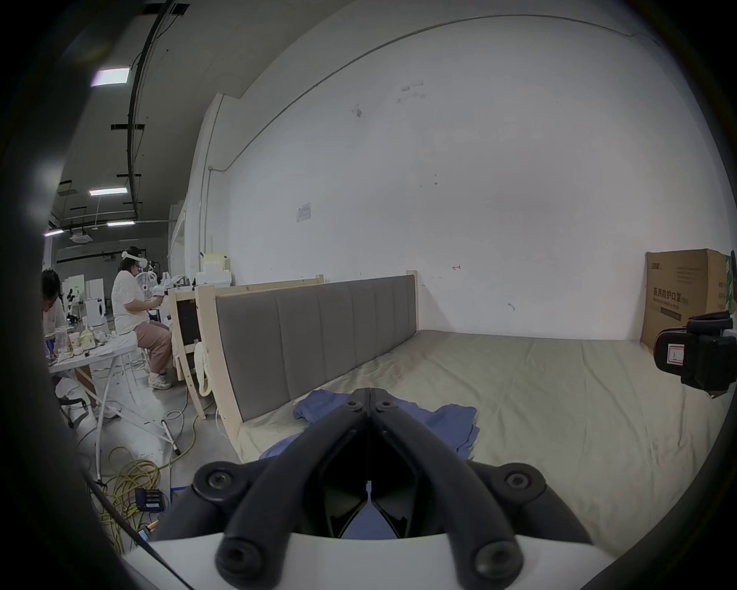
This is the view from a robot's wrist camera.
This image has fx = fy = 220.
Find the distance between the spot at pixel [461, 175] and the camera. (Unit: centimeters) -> That's 112.1 centimeters.
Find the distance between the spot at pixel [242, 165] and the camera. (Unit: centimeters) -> That's 275.7 centimeters.
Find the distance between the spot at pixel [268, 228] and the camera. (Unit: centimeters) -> That's 237.7 centimeters.
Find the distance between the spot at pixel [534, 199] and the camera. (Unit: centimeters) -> That's 90.0 centimeters.
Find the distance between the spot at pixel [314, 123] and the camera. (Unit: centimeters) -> That's 176.9 centimeters.
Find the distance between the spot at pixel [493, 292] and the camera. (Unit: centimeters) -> That's 112.0 centimeters.
